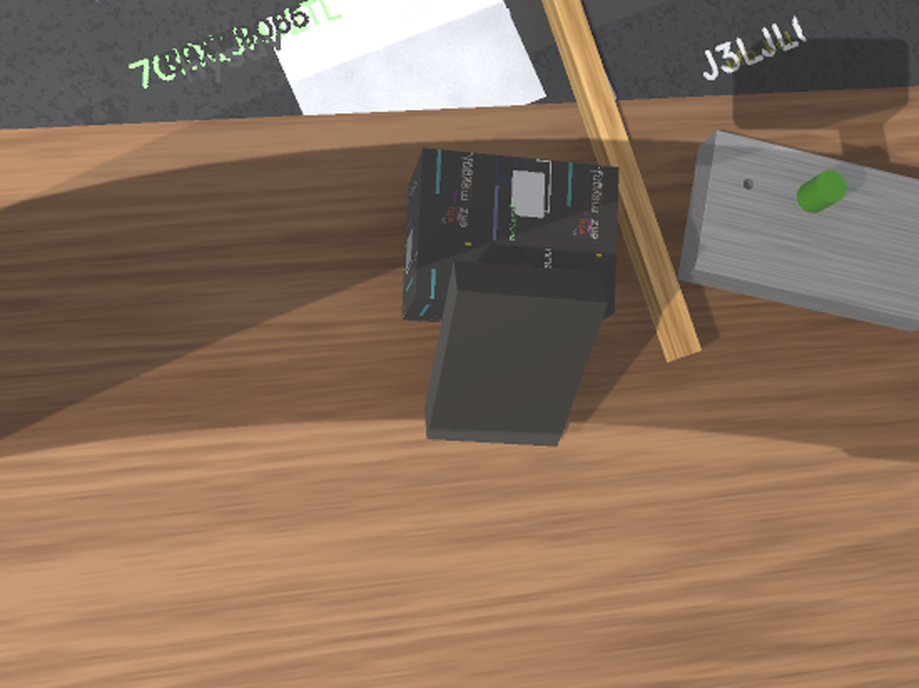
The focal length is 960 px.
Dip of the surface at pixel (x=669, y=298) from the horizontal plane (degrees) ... 1
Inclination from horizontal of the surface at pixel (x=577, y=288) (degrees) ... 39
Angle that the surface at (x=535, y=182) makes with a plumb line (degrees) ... 90
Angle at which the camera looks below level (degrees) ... 76
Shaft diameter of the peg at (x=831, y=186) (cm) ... 1.5
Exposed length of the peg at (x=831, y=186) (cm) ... 1.6
